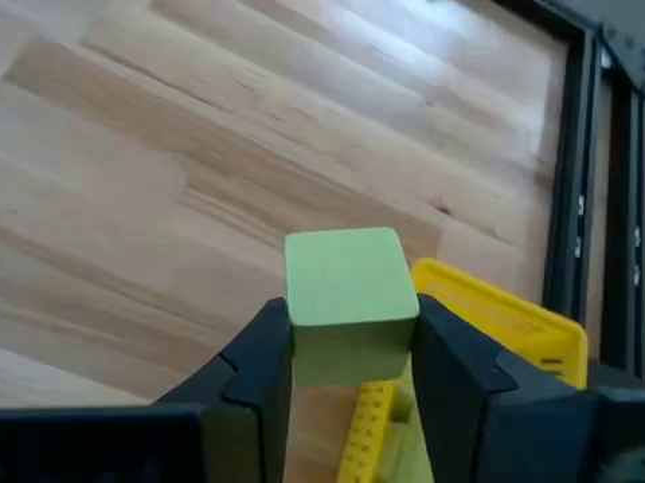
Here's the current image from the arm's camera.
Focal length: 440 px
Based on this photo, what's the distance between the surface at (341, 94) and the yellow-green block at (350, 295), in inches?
9.9 inches
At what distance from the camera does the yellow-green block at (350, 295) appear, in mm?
99 millimetres
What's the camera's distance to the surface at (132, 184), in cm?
24.8 centimetres
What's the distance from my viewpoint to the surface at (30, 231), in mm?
222 millimetres
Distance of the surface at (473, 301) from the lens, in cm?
24.8 centimetres
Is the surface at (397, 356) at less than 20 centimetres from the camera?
Yes
